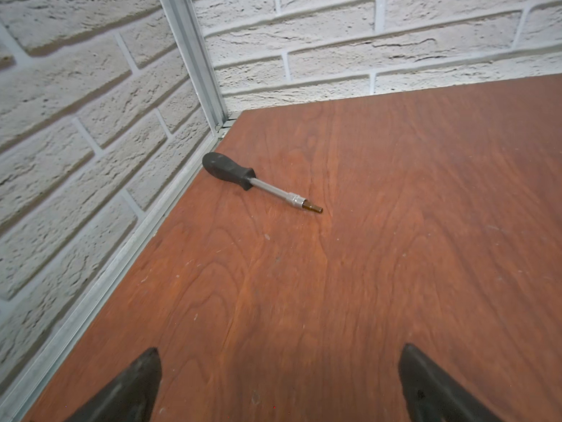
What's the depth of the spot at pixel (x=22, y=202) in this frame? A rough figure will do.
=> 214 millimetres
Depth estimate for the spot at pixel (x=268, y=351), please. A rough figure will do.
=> 168 millimetres
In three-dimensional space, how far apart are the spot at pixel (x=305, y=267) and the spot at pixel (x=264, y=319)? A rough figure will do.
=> 52 millimetres
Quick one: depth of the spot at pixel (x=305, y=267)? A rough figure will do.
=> 207 millimetres
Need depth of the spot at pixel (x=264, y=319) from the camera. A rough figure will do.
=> 185 millimetres
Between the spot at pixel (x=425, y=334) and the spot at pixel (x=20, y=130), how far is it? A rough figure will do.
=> 348 millimetres
